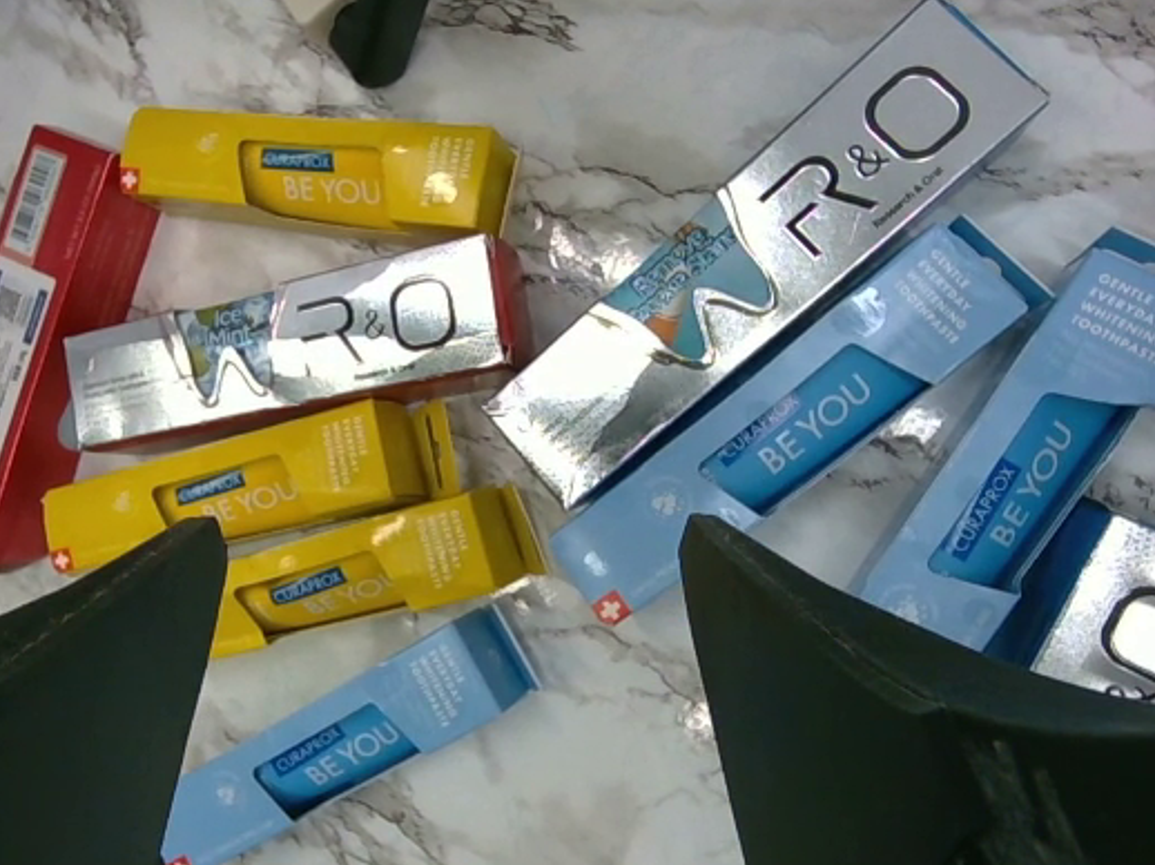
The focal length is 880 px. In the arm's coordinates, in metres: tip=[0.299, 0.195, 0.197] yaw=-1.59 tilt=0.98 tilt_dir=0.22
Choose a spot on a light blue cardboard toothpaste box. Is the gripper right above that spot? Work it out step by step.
Light blue cardboard toothpaste box: pixel (950, 293)
Going straight down, the gripper lands at: (612, 508)
Gap right in the image: about 0.103 m
Gap up in the image: about 0.064 m
Image right, in the arm's axes = (cos(yaw), sin(yaw)) = (cos(-1.59), sin(-1.59)) = (-0.019, -1.000)
Image up, in the arm's axes = (-sin(yaw), cos(yaw)) = (1.000, -0.019)
Move = gap right * image right + gap up * image up = 0.103 * (-0.019, -1.000) + 0.064 * (1.000, -0.019) = (0.062, -0.104) m
Goal = tip + move = (0.299, 0.195) + (0.062, -0.104) = (0.361, 0.091) m
Length of the move = sqrt(0.062^2 + (-0.104)^2) = 0.121 m
Lined up (within 0.02 m)? 0.121 >= 0.02, so no
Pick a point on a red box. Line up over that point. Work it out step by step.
Red box: pixel (72, 239)
Going straight down, the gripper lands at: (612, 508)
Gap right in the image: about -0.219 m
Gap up in the image: about 0.109 m
Image right, in the arm's axes = (cos(yaw), sin(yaw)) = (cos(-1.59), sin(-1.59)) = (-0.019, -1.000)
Image up, in the arm's axes = (-sin(yaw), cos(yaw)) = (1.000, -0.019)
Move = gap right * image right + gap up * image up = -0.219 * (-0.019, -1.000) + 0.109 * (1.000, -0.019) = (0.113, 0.217) m
Goal = tip + move = (0.299, 0.195) + (0.113, 0.217) = (0.412, 0.412) m
Length of the move = sqrt(0.113^2 + 0.217^2) = 0.245 m
Lined up before the move (within 0.02 m)? 0.245 >= 0.02, so no
